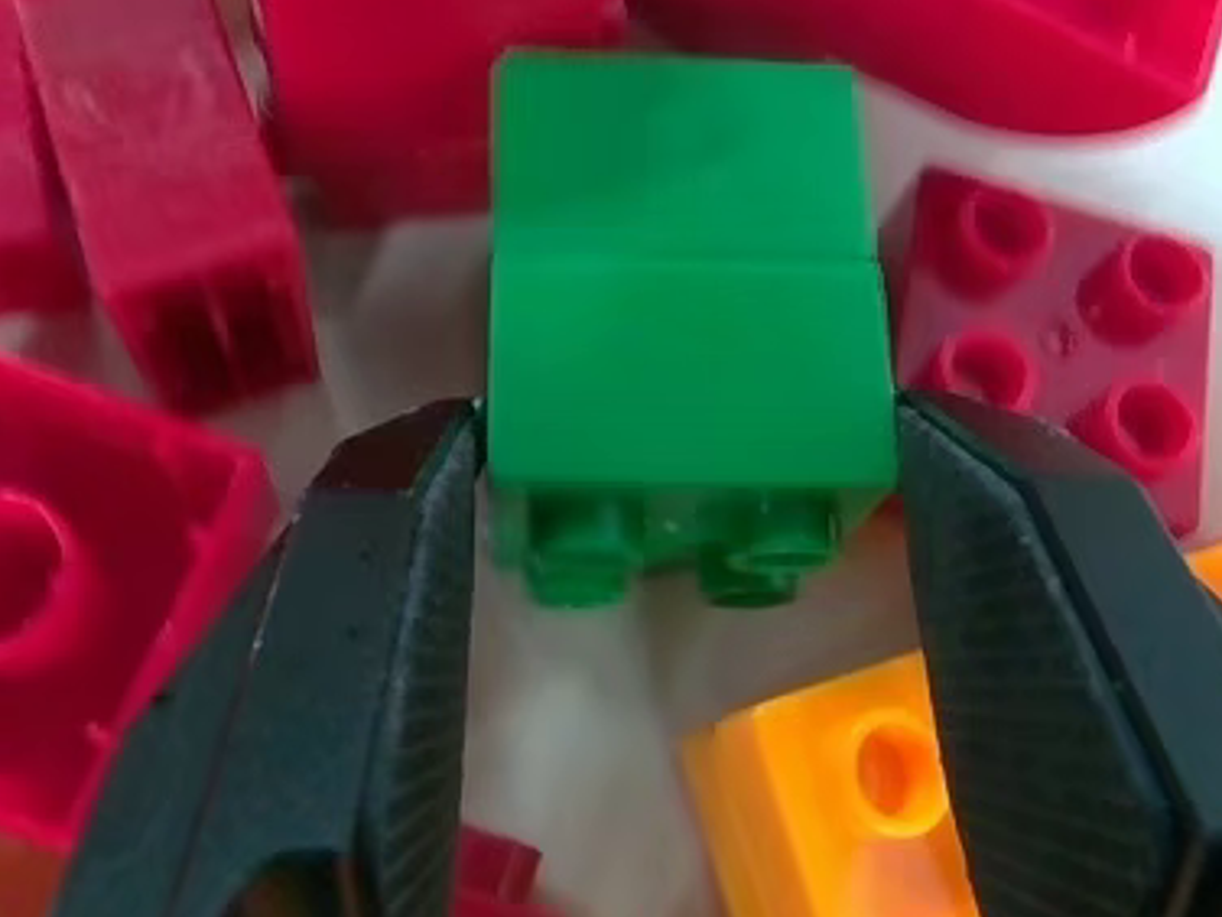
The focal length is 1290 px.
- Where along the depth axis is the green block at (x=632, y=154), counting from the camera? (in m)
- I'd say 0.101 meters.
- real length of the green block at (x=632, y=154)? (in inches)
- I'd say 1.1 inches.
